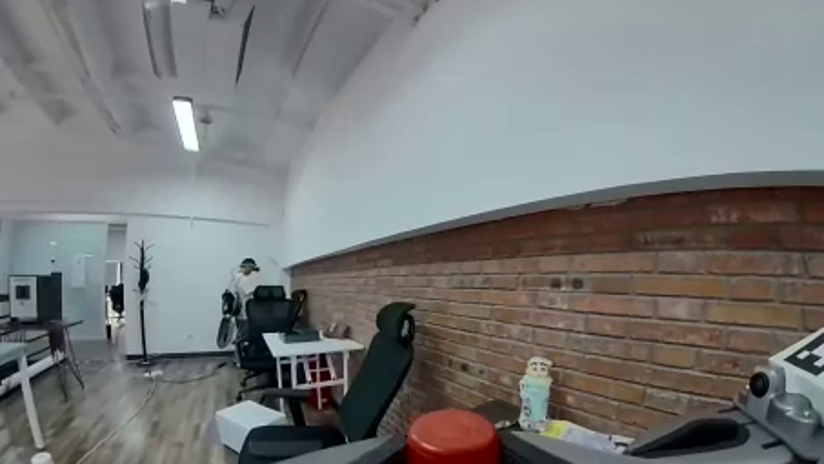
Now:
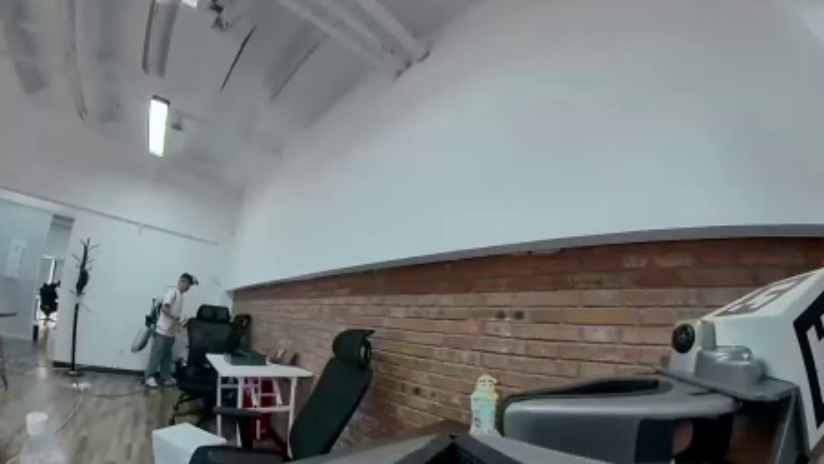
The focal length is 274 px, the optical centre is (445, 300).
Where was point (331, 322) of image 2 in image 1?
[378, 295]
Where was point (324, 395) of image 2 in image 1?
[370, 372]
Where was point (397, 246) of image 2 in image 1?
[433, 209]
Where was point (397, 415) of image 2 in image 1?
[445, 392]
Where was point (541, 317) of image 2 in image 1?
[604, 286]
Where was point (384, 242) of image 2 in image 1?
[420, 206]
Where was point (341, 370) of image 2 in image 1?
[384, 346]
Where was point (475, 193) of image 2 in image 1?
[516, 137]
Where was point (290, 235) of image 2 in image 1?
[331, 208]
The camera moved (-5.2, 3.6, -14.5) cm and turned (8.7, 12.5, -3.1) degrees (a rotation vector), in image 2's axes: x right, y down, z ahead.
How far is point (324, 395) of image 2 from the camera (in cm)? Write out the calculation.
In image 1: (370, 372)
Lens distortion: too large to triangulate
Depth ≈ 119.4 cm
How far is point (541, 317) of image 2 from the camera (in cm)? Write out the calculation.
In image 1: (604, 286)
Lens distortion: too large to triangulate
Depth ≈ 94.5 cm
